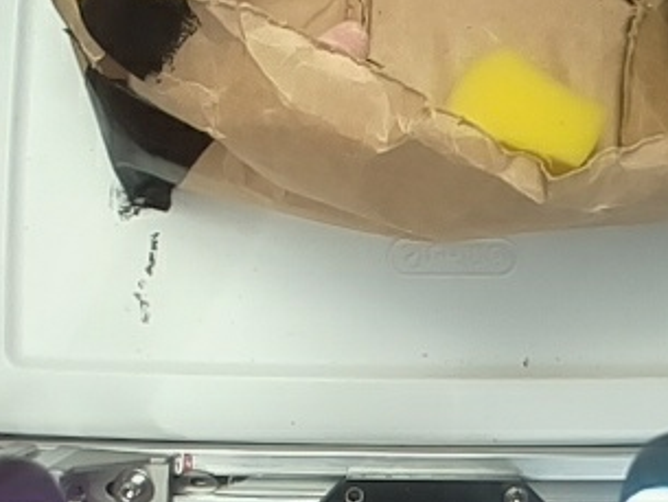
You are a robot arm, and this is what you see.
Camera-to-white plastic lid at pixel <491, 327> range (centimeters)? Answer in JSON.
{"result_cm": 28.0}

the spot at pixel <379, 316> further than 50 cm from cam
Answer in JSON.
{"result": false}

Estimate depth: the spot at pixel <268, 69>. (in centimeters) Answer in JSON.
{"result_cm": 16.3}

